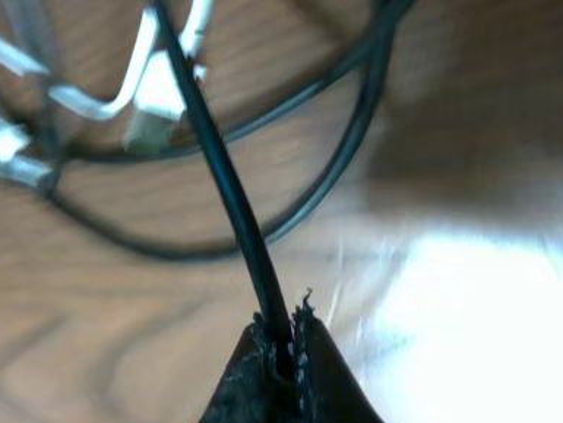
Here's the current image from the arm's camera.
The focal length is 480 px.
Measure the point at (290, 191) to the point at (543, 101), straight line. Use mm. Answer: 66 mm
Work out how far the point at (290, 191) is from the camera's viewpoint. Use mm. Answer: 136 mm
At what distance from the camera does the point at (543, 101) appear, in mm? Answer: 100 mm
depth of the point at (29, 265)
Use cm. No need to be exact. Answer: 21 cm
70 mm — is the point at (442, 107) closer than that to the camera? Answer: nope
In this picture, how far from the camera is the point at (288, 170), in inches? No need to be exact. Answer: 5 in
